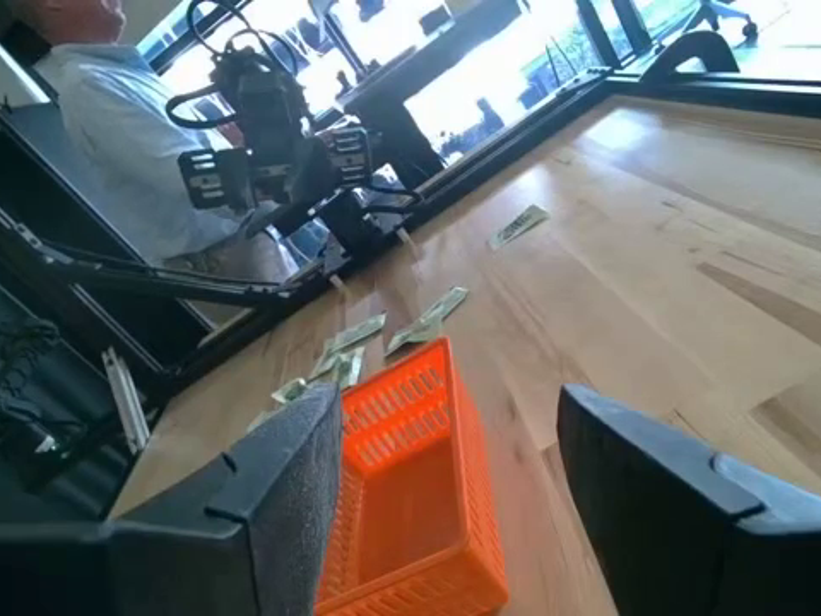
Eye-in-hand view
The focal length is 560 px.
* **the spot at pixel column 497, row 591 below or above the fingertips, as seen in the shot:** Below.
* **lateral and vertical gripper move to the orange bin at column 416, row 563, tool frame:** Left 0.005 meters, then down 0.110 meters.
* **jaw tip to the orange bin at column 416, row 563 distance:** 0.130 meters.
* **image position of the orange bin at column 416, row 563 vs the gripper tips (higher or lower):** Lower.
